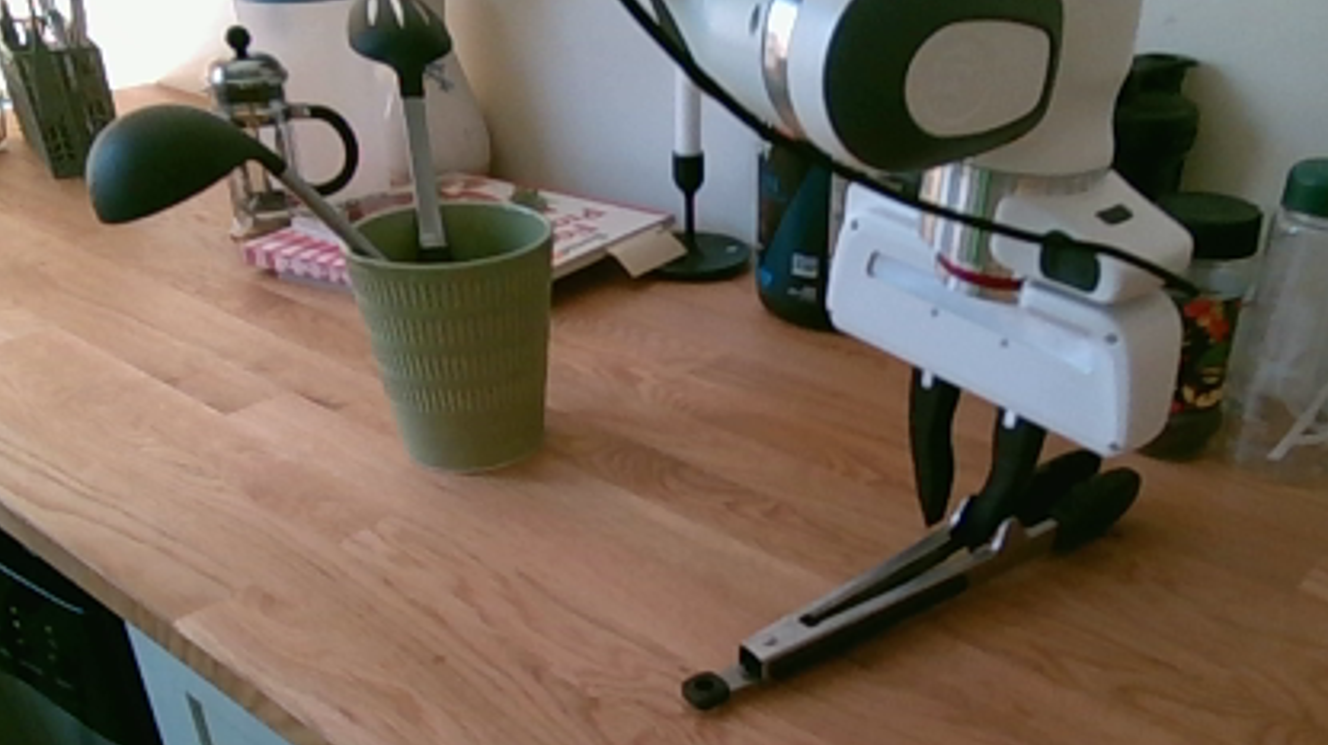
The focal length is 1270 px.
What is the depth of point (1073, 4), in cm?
52.5
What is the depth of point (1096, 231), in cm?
56.2
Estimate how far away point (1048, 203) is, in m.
0.57
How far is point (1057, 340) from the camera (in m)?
0.60
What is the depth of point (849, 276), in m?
0.69
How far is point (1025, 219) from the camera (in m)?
0.57
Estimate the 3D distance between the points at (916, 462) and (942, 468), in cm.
1.6
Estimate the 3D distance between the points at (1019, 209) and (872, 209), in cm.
11.3
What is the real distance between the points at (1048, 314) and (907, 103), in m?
0.15
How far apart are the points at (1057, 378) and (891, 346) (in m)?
0.11
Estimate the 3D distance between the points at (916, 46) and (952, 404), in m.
0.24
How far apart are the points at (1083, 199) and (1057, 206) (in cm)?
1.6
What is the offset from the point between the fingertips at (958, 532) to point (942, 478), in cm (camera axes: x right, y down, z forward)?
-0.9, -3.1, -0.1
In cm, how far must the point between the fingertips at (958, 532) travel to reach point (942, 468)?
3.8
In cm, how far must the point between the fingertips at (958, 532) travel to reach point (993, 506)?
4.5
